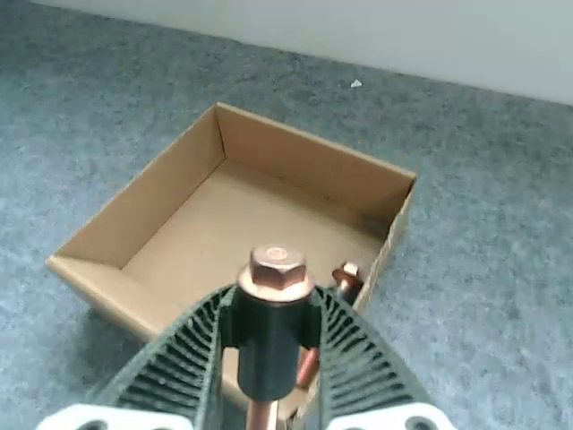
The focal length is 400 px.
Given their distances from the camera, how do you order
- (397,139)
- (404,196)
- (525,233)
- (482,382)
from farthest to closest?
(397,139), (525,233), (404,196), (482,382)

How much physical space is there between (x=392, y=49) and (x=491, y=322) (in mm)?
259

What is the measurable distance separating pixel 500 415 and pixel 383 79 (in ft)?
0.959

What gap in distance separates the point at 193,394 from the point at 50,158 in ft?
1.111

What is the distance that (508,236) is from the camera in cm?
27.1

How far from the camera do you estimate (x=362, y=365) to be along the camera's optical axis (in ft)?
0.289

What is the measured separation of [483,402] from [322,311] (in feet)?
0.507

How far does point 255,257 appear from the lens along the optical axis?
10.4 centimetres

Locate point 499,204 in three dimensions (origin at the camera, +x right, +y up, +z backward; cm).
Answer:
(14.4, 0.8, -28.8)

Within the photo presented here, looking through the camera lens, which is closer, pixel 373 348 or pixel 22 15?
pixel 373 348

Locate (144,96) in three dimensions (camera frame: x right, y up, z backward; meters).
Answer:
(-0.147, 0.116, -0.393)

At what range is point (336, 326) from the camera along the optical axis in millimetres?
101

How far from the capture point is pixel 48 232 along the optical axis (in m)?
0.297

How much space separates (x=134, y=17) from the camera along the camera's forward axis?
48.0 centimetres

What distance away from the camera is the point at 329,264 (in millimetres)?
265

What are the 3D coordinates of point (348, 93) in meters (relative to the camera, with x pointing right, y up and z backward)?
(0.048, 0.113, -0.375)

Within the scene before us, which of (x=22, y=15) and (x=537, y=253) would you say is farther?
(x=22, y=15)

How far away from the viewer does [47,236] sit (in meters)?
0.294

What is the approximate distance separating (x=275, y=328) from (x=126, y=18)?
0.505 metres

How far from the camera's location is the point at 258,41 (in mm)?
433

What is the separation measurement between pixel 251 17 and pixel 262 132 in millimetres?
196

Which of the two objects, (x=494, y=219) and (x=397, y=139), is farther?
(x=397, y=139)

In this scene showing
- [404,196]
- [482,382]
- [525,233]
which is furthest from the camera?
[525,233]
